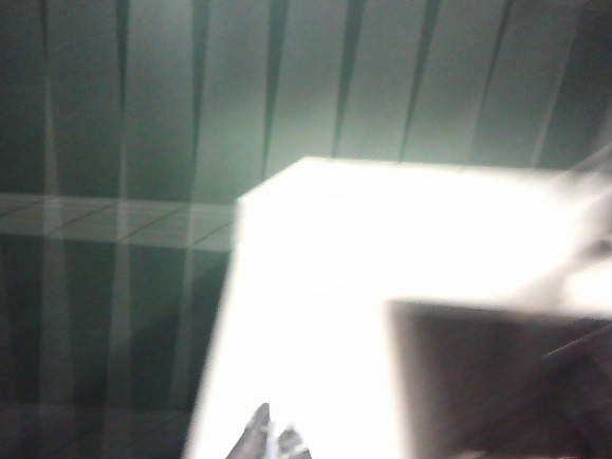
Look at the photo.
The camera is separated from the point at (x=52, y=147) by 21 inches.
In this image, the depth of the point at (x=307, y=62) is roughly 20 inches.
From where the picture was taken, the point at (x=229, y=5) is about 19 inches away.
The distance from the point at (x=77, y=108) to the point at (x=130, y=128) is 2 inches.
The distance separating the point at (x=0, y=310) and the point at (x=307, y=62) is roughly 19 inches.
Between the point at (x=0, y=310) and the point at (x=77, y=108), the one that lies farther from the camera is the point at (x=0, y=310).
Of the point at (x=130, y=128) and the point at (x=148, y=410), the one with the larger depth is the point at (x=148, y=410).
